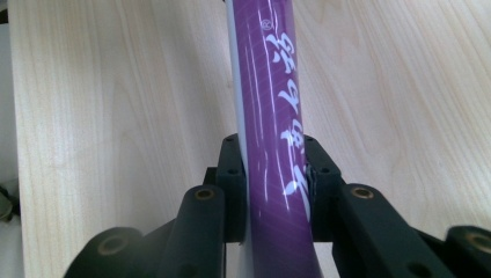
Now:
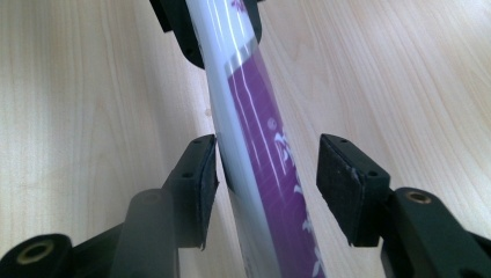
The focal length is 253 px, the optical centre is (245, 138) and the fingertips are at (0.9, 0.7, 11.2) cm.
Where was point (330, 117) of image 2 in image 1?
[362, 83]
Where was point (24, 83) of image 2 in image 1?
[44, 66]
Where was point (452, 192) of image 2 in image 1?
out of view
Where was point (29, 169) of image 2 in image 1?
[56, 150]
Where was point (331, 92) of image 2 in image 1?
[363, 55]
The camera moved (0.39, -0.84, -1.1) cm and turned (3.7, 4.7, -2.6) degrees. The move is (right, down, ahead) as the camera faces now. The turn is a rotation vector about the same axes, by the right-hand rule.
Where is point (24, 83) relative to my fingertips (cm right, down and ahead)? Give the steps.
Match in image 1: (44, 66)
Lens distortion: small, but the point shifts too little to triangulate reliably
Depth by eye ~ 18.6 cm
Right of the camera ~ -16.4 cm
Down from the camera ~ -4.1 cm
Offset = (right, down, depth) - fingertips = (-16.4, -4.1, 18.6) - (0.9, 0.7, 11.2) = (-17.3, -4.8, 7.4) cm
Between the fingers? no
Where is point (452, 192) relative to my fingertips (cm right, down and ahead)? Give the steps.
Match in image 1: out of view, so can't triangulate
Depth by eye ~ 20.8 cm
Right of the camera ~ 17.3 cm
Down from the camera ~ 4.5 cm
Offset = (right, down, depth) - fingertips = (17.3, 4.5, 20.8) - (0.9, 0.7, 11.2) = (16.4, 3.8, 9.6) cm
Between the fingers? no
